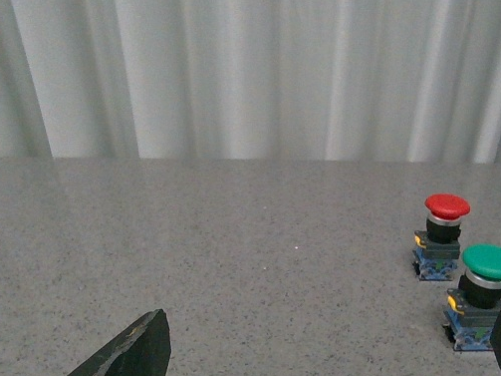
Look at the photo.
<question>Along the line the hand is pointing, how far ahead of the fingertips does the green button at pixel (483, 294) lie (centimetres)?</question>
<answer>13.9 centimetres.</answer>
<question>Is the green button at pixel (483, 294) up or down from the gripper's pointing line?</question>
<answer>Down.</answer>
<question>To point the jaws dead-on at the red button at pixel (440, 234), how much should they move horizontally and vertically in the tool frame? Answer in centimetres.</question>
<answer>Right by 12.8 centimetres / down by 10.8 centimetres.</answer>
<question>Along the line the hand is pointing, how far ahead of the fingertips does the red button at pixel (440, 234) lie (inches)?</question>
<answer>9.1 inches.</answer>
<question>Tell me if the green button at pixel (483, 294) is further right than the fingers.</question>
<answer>Yes.</answer>
